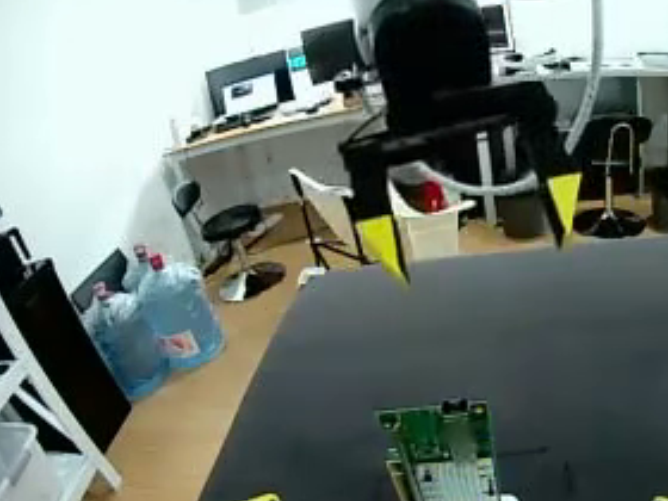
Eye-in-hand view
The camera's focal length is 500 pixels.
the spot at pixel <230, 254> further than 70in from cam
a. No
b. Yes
b
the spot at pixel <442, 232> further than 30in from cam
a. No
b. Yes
b
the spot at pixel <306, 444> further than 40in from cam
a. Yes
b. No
b
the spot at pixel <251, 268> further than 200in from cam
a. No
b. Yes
a
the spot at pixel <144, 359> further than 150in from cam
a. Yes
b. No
b
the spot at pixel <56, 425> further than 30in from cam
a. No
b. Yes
b
